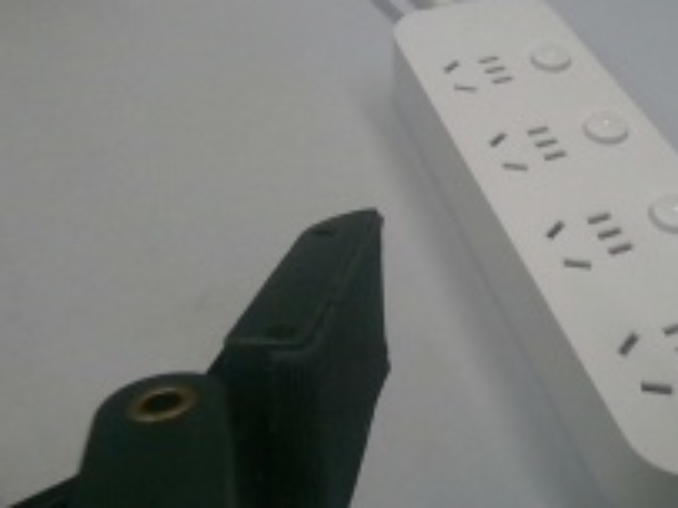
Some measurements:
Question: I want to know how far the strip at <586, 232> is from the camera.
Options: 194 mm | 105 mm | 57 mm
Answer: 194 mm

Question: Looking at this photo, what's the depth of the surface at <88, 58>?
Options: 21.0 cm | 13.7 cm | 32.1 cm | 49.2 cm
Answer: 32.1 cm

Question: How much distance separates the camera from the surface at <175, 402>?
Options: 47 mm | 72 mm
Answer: 72 mm

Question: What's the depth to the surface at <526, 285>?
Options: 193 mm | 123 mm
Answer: 193 mm

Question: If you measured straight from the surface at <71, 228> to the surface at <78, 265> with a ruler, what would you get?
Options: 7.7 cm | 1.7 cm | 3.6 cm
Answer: 1.7 cm

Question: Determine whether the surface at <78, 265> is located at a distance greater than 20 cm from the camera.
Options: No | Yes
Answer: Yes

